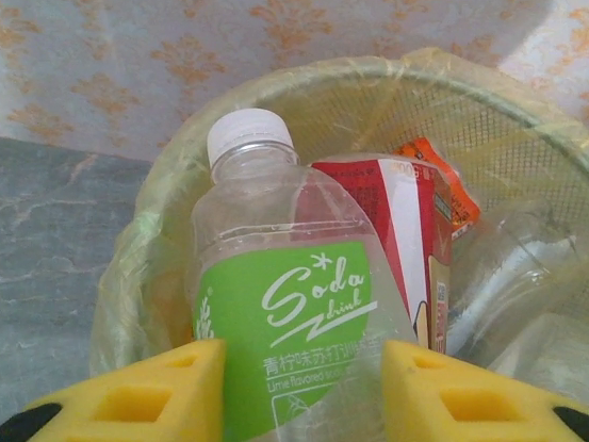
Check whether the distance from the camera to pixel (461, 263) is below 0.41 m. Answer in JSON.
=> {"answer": true}
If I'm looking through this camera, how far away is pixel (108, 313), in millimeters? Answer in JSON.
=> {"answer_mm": 136}
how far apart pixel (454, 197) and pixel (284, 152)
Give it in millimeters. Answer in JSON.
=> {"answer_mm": 114}
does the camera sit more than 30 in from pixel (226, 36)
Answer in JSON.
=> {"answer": false}
